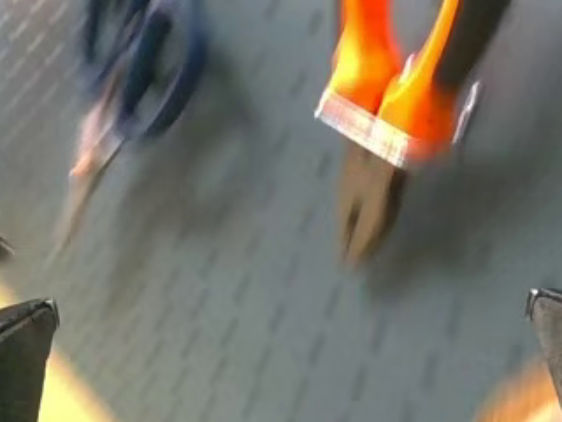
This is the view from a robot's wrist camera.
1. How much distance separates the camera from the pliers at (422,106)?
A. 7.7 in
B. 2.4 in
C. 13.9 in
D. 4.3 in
A
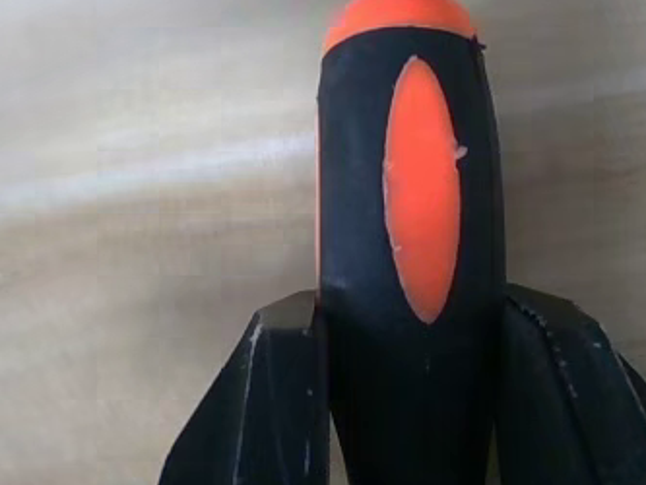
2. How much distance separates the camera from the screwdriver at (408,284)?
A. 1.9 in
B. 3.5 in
B
